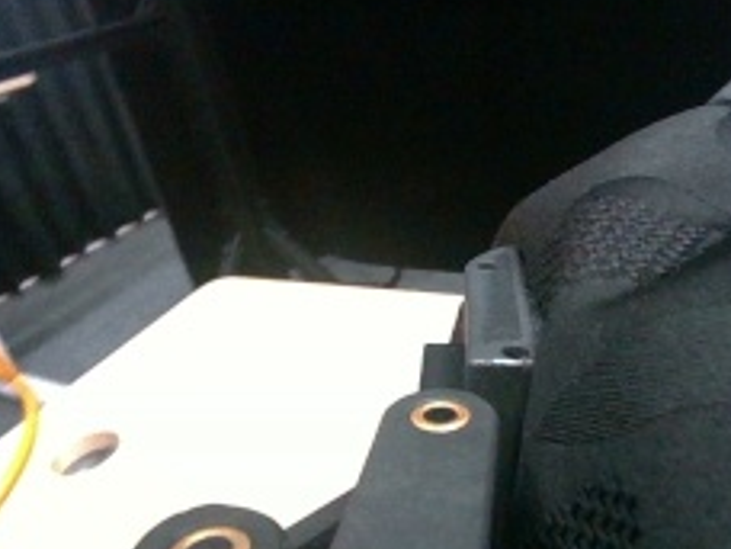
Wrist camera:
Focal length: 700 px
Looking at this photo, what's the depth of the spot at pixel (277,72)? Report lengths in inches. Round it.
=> The spot at pixel (277,72) sits about 49 in away.
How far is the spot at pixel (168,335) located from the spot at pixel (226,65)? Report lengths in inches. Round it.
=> About 31 in, straight-line.
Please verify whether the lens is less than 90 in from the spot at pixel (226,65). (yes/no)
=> yes
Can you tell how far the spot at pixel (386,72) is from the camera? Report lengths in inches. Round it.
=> About 43 in from the camera.
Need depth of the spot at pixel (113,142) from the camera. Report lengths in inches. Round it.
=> 105 in or so.
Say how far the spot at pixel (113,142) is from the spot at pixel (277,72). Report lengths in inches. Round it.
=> ~64 in
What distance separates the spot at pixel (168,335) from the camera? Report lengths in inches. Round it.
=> Somewhere near 26 in.
